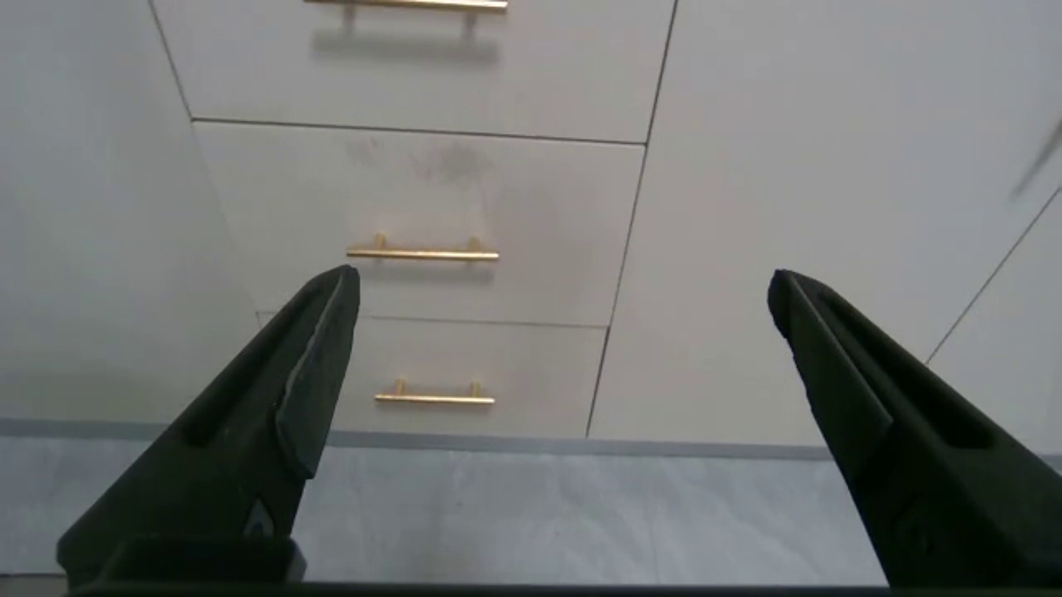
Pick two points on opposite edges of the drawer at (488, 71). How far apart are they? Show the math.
Actual size ~ 40.4 cm
Opposite edges: (176, 71), (659, 71)
Apparent size = 659 - 176 = 483 px
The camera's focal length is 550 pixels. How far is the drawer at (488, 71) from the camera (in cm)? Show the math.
Depth = focal length * actual size / apparent size = 550 * 40.4 / 483 = 46.0 cm
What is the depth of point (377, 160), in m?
0.507
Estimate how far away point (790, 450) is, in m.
0.834
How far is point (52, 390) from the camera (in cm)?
72.7
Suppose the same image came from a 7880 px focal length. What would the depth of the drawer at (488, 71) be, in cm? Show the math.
Depth = focal length * actual size / apparent size = 7880 * 40.4 / 483 = 659.1 cm
